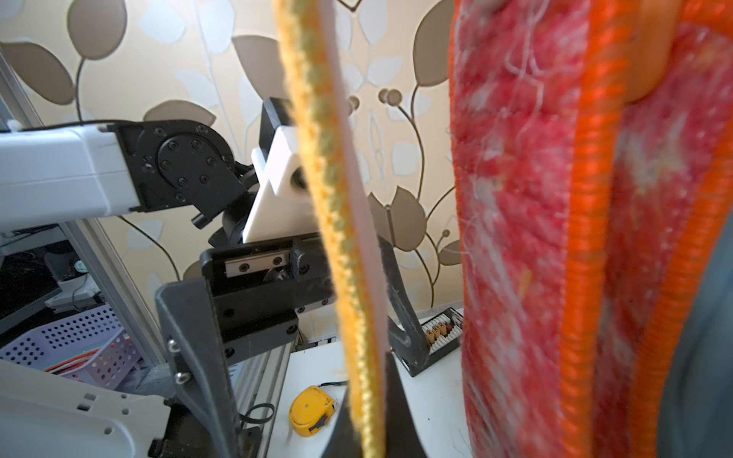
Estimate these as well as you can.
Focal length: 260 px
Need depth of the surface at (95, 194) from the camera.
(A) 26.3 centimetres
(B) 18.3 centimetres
(B) 18.3 centimetres
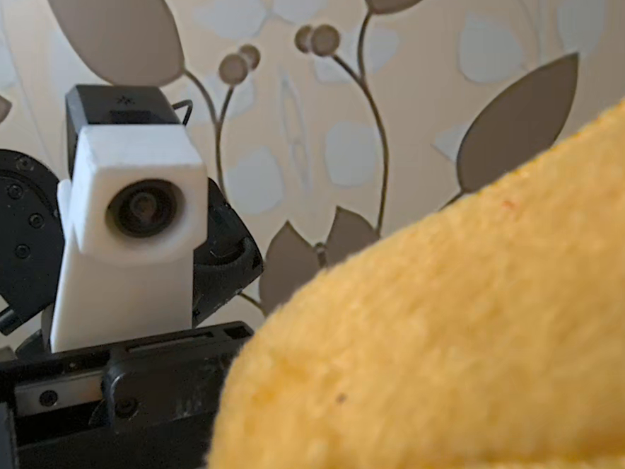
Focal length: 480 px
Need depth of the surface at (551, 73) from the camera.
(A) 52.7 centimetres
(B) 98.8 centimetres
(A) 52.7 centimetres
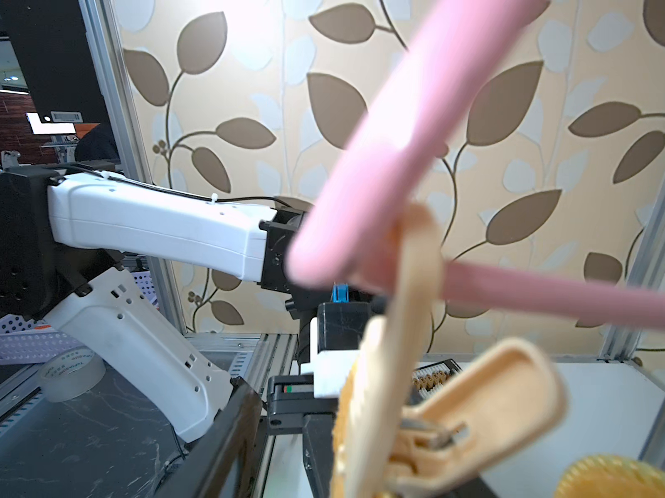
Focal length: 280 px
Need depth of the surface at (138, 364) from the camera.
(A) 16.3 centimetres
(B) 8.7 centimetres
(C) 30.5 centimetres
(C) 30.5 centimetres
